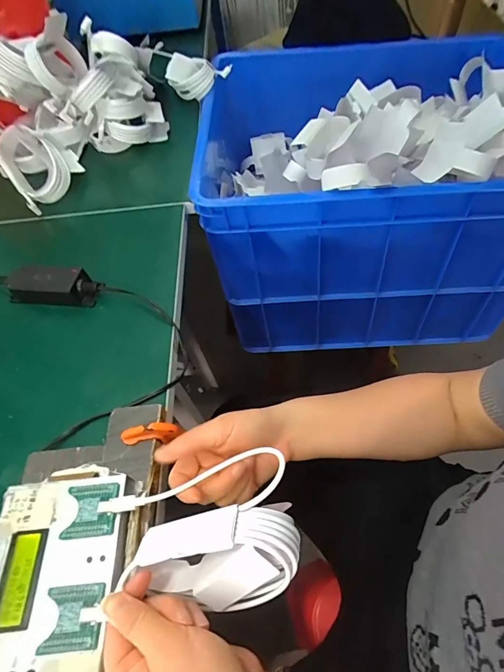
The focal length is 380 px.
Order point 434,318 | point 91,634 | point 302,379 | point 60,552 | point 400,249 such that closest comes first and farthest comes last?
point 91,634, point 60,552, point 400,249, point 434,318, point 302,379

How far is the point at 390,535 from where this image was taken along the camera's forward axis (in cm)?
47.1

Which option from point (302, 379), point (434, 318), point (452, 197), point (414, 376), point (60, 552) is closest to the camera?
point (60, 552)

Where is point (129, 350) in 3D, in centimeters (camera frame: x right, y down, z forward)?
(-13.5, 2.0, 44.6)

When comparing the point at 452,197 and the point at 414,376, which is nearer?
the point at 414,376

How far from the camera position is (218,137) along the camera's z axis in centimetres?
82.6

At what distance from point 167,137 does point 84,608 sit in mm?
679

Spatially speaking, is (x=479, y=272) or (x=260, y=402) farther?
(x=260, y=402)

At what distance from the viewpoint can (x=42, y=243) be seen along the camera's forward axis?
0.707 meters

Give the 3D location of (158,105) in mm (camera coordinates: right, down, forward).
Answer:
(-155, -395, 718)

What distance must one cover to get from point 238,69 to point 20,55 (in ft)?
1.247

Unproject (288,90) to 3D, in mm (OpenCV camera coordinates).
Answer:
(84, -511, 843)

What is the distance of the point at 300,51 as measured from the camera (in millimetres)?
770

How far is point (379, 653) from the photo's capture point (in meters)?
0.401

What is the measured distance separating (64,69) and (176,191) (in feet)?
0.848

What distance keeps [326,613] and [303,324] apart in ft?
1.648

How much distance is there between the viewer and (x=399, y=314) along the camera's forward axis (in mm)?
737

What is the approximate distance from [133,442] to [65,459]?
62mm

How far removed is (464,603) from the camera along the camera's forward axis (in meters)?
0.234

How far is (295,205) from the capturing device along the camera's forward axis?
54.4 cm

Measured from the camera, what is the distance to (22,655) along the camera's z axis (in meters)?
0.257

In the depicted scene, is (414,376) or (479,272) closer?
(414,376)
